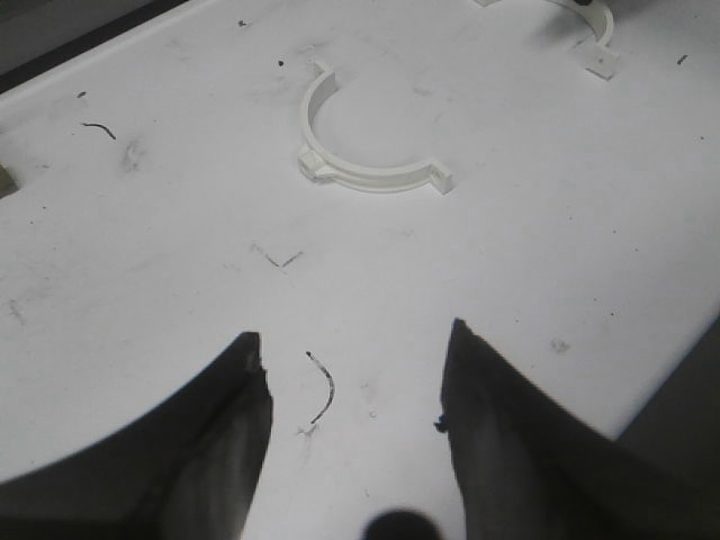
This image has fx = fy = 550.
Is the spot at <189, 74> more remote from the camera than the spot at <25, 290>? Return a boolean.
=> true
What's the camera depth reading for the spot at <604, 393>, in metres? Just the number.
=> 0.313
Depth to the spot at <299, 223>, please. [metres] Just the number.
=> 0.377
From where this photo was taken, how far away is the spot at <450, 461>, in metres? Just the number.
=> 0.291
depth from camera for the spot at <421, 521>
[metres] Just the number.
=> 0.280
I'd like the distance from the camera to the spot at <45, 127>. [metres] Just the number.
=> 0.426
